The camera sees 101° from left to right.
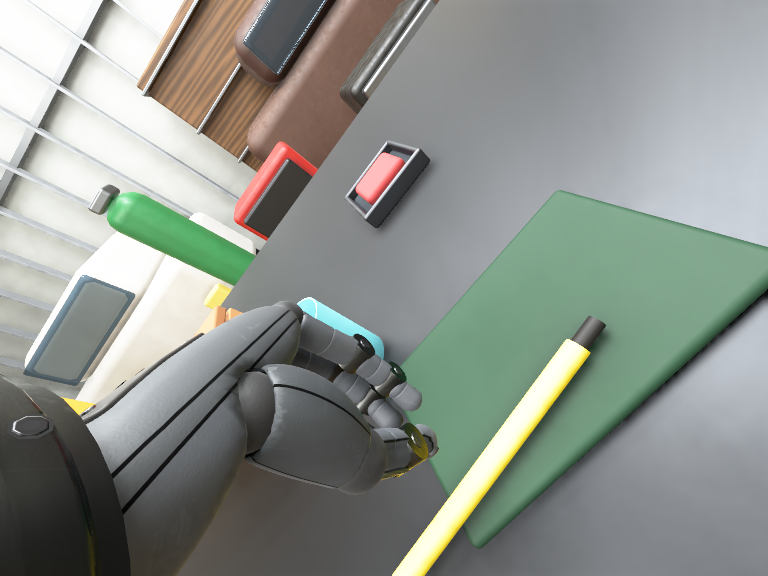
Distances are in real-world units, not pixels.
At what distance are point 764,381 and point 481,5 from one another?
69.6cm

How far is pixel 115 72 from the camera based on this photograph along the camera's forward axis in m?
2.957

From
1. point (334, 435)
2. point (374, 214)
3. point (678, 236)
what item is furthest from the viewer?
point (374, 214)

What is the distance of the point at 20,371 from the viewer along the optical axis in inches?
153.63

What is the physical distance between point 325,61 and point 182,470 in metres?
2.868

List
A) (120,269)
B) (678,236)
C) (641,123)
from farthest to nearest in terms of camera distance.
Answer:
(120,269) > (641,123) > (678,236)

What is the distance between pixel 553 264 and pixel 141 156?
14.138 feet

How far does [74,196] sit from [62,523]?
454.7cm

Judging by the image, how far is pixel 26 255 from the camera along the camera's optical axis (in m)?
3.377

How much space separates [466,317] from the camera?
259mm

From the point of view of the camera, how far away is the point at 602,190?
23.6 centimetres

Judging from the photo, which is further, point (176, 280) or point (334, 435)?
point (176, 280)

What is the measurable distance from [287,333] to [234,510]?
1.379ft

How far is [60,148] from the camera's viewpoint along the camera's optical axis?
3073mm

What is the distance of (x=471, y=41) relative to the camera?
52.6 cm

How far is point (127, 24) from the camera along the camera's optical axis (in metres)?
2.840

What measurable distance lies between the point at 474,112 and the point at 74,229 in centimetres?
460.4

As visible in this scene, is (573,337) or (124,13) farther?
(124,13)

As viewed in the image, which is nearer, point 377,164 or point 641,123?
point 641,123

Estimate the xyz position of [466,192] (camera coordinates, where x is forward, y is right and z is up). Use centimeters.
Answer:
(35.1, 9.2, 10.6)

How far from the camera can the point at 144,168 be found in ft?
11.070

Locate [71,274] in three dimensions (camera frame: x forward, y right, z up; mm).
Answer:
(3603, -3570, 154)

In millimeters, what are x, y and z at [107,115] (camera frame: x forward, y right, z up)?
(3002, -2632, 1642)
